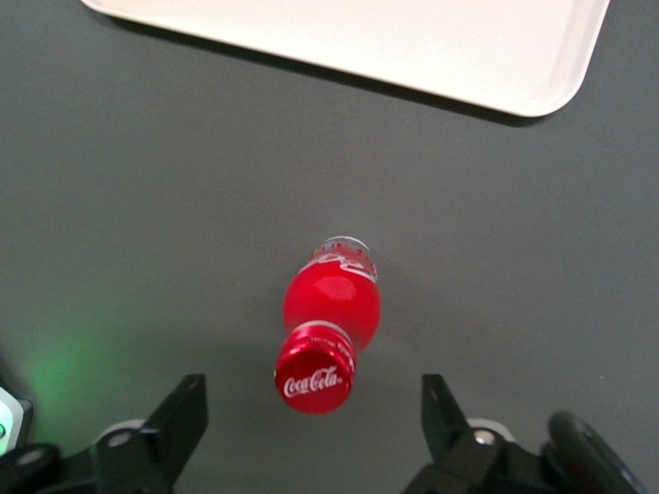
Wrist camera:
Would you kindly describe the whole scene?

A small bottle stands on a plain grey surface, with part of a pale, round-cornered object at the top of the view. Two black gripper fingers reach in from the bottom edge. A greenish glow falls on the surface at the left, near a partly visible device with a light.

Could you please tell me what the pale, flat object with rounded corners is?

It appears to be a tray, only partly in view.

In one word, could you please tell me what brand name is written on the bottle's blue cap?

Coca-Cola, though the cap is red rather than blue.

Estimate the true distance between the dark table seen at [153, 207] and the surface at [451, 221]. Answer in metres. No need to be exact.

0.23

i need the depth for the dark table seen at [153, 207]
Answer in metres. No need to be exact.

0.31

